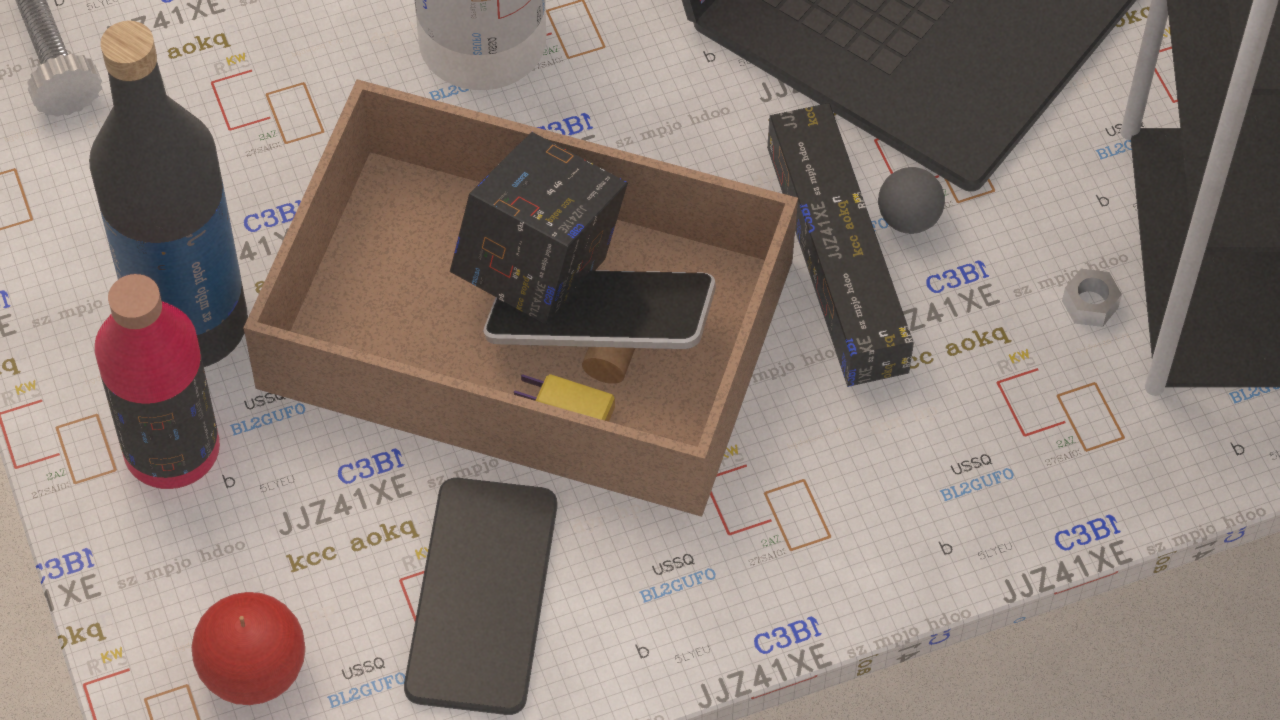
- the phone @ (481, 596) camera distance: 193 centimetres
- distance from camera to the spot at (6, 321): 204 centimetres
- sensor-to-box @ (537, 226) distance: 196 centimetres
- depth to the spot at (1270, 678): 286 centimetres
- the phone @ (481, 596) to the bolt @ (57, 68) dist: 47 centimetres
